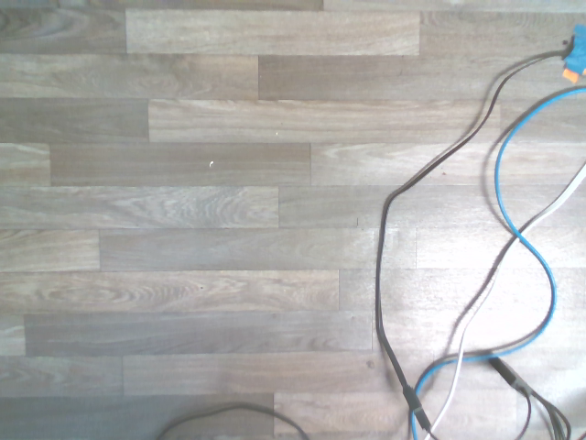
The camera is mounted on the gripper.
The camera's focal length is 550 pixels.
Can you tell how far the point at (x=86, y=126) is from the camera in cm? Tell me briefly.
86.0 centimeters, roughly.
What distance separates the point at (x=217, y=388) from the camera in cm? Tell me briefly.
The depth is 90.0 centimeters.
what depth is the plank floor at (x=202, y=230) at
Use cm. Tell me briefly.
I'd estimate 88.1 centimeters.
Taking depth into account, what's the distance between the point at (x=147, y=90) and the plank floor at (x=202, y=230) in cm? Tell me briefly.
About 23.2 centimeters, straight-line.
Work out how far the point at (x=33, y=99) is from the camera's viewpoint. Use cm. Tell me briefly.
Estimated at 85.4 centimeters.
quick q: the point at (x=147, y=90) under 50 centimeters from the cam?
Nope
